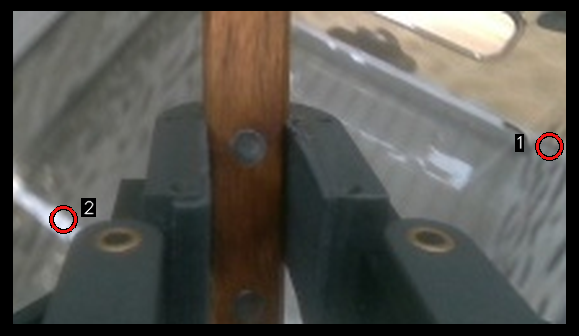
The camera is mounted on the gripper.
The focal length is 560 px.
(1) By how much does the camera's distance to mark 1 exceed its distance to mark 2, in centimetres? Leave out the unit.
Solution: 5.0
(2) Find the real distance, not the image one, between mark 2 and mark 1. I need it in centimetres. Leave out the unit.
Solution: 20.2
